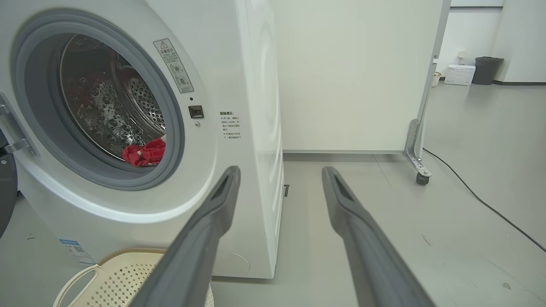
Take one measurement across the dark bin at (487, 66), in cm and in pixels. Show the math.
True span: about 30.4 cm
Edge pixels: (485, 84), (489, 57)
Span in the image = sqrt((489 - 485)^2 + (84 - 57)^2) = 27 px
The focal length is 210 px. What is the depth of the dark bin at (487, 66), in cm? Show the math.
Depth = focal length * true span / span in the image = 210 * 30.4 / 27 = 236.4 cm
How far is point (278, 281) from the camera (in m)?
0.565
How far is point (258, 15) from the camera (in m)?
0.369
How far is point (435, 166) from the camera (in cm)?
101.2
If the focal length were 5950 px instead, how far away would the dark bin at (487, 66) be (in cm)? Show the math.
Depth = focal length * true span / span in the image = 5950 * 30.4 / 27 = 6699.3 cm
